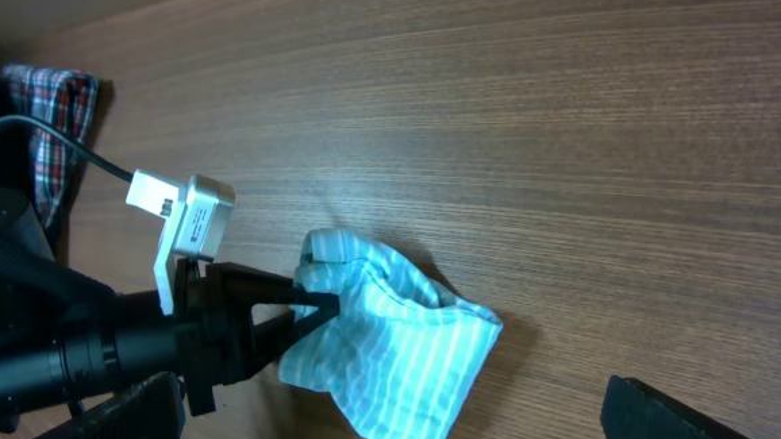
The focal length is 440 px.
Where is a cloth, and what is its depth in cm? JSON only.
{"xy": [393, 357], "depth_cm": 27.3}
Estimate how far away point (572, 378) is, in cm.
24.5
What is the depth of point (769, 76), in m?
0.227
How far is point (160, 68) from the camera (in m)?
0.495
